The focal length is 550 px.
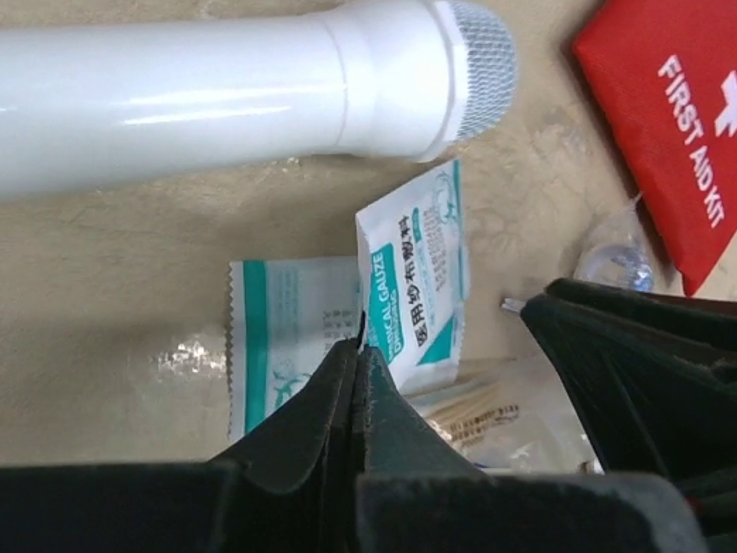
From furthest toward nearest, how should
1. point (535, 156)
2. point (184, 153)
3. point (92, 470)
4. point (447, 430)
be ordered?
point (535, 156) → point (447, 430) → point (184, 153) → point (92, 470)

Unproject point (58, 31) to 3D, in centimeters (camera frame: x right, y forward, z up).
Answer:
(-6.1, 10.9, 4.9)

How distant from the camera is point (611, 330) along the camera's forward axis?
0.187 metres

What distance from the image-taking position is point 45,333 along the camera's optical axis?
14.2 cm

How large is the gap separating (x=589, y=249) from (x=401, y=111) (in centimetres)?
17.2

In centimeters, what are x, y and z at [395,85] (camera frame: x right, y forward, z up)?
(0.7, 13.7, 4.8)

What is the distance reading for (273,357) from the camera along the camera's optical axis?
17.8cm

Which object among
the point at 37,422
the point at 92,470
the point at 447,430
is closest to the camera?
the point at 92,470

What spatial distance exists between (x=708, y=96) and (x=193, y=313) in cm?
26.0

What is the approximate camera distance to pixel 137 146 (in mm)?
117

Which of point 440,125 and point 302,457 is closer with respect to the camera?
point 302,457

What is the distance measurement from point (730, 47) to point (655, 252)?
11.5 cm

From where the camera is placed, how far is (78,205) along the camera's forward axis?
14.1 cm

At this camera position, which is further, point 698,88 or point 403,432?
point 698,88

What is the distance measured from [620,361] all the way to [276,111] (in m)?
0.141

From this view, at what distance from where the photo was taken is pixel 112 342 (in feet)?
0.500

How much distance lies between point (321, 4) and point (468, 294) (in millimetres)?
124

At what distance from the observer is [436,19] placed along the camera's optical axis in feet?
0.457

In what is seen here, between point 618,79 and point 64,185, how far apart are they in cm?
22.0

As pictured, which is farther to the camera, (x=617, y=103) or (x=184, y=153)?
(x=617, y=103)

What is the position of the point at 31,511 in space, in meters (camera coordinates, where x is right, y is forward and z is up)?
(-0.020, 0.033, -0.014)

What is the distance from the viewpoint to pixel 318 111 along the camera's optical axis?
132 millimetres

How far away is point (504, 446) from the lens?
0.773ft
